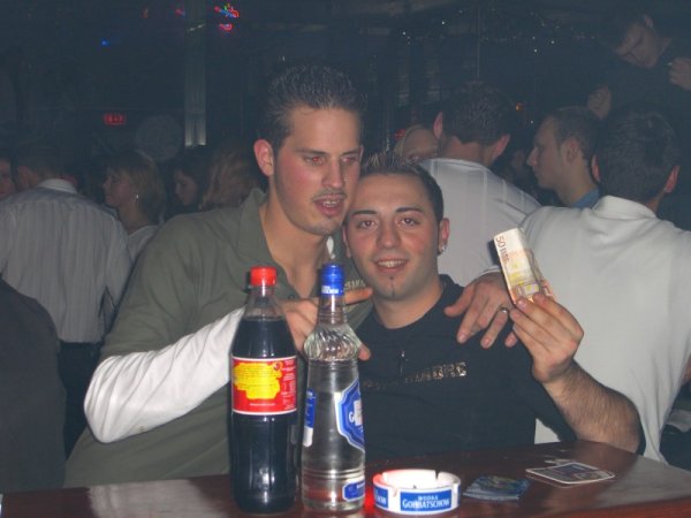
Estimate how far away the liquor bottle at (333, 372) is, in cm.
168.0
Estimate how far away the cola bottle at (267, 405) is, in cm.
166.5
